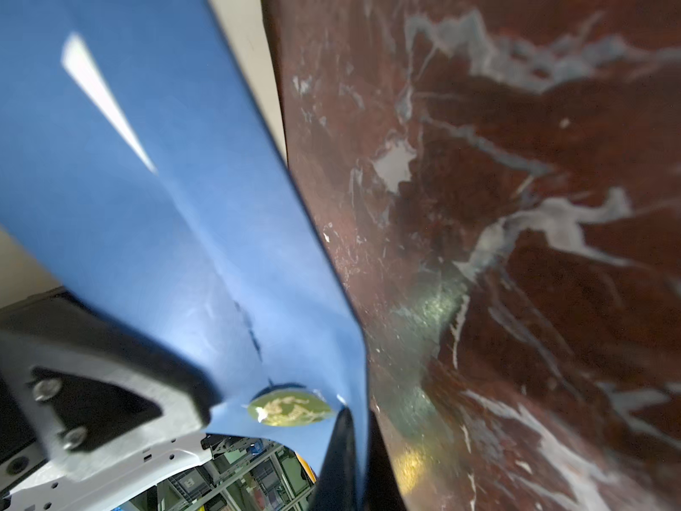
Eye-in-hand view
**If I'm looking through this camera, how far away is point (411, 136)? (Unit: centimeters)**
Around 8.3 cm

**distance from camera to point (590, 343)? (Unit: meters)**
Around 0.058 m

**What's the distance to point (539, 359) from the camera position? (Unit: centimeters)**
Around 7.0 cm

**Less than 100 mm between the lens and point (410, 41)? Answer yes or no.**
Yes

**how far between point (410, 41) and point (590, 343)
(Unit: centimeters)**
Around 7.8 cm

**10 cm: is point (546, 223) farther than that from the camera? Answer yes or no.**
No

